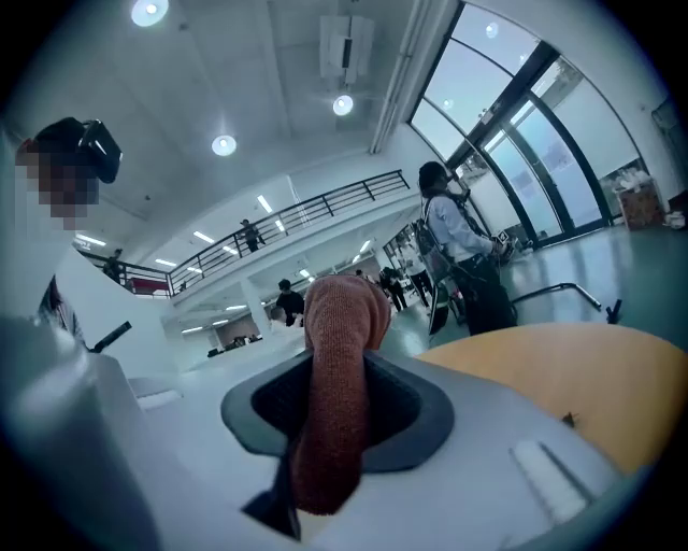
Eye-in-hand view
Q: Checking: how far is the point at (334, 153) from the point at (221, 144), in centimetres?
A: 295.3
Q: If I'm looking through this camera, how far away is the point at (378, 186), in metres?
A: 3.926
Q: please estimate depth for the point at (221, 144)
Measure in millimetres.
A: 2267
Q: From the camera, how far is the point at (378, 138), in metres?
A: 3.608
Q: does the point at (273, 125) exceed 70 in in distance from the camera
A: yep
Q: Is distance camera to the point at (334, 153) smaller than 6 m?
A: yep
